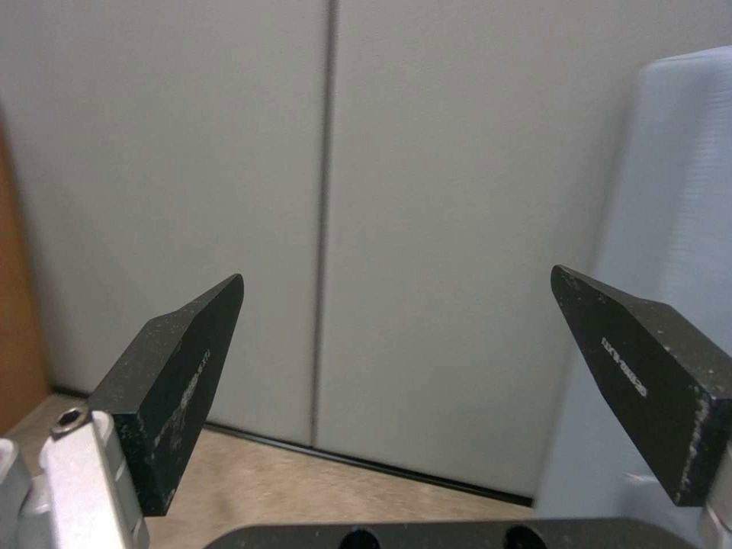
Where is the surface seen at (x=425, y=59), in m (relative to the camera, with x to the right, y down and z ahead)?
(0.080, -0.222, 0.509)

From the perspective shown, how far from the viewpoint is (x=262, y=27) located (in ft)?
1.71

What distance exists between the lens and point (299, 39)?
0.52 meters

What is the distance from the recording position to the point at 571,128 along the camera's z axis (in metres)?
0.51

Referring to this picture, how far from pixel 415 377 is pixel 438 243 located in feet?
0.62

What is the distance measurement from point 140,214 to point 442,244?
0.53 metres

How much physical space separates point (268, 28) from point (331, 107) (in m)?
0.12

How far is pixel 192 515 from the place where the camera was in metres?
0.61

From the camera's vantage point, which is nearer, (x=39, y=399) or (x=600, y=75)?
(x=600, y=75)

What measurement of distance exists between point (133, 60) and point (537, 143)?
61.2 centimetres

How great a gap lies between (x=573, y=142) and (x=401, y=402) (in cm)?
42.0

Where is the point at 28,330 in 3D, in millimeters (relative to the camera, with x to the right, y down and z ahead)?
(-669, 83, 724)

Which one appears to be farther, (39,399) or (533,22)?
(39,399)

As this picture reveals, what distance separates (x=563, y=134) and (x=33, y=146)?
865 mm

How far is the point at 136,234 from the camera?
0.66 m

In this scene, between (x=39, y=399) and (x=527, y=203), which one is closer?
(x=527, y=203)

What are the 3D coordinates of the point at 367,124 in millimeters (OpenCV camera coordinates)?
(1, -166, 546)

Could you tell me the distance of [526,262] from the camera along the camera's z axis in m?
0.56

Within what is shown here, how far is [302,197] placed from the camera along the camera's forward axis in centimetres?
59.5

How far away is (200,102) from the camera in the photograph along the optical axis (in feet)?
1.87

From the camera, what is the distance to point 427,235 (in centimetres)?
58.6
